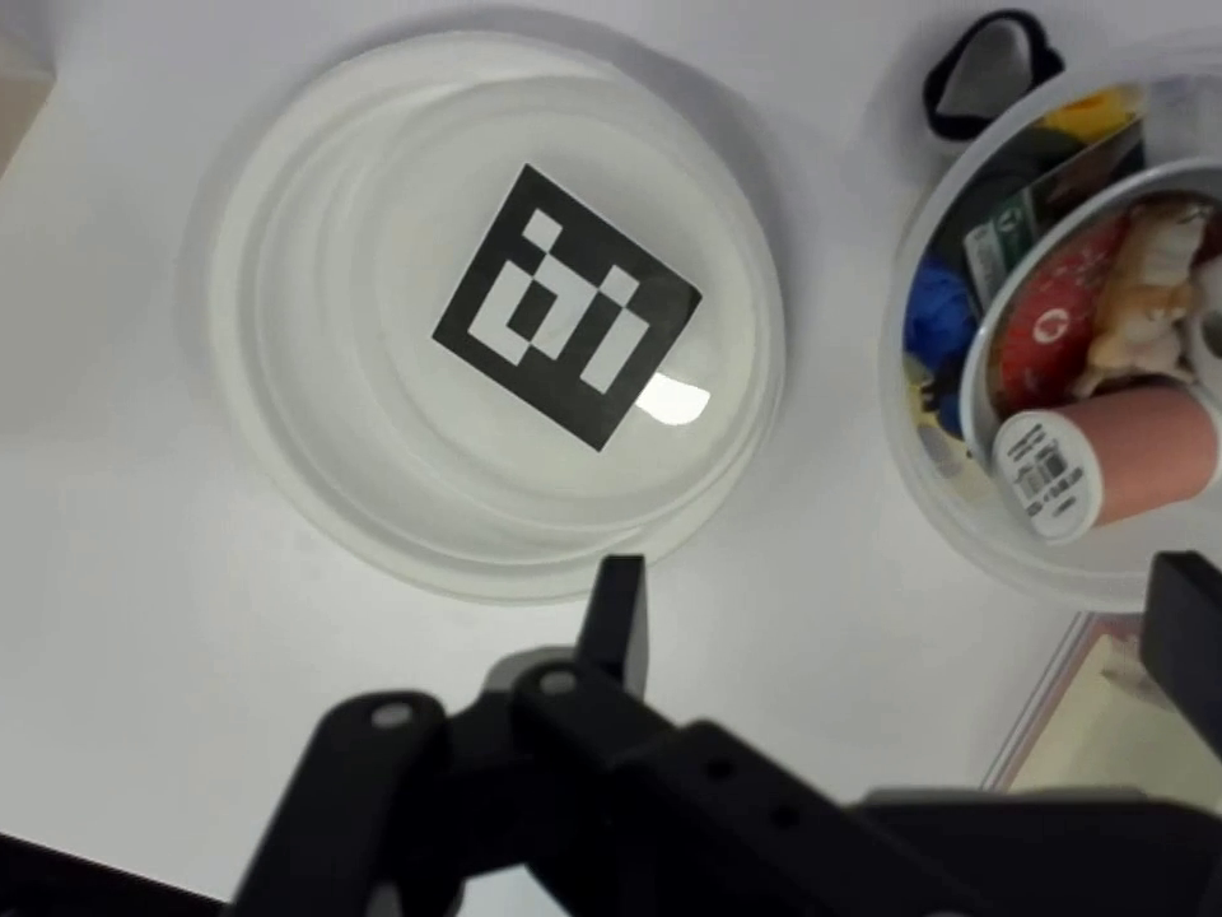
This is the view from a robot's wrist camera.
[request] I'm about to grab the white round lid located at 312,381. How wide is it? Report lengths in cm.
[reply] 14.7
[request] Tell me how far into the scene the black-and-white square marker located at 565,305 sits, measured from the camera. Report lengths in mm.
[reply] 243
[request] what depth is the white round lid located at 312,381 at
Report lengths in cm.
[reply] 25.5
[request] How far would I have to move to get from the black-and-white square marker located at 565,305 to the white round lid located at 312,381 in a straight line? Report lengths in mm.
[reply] 74
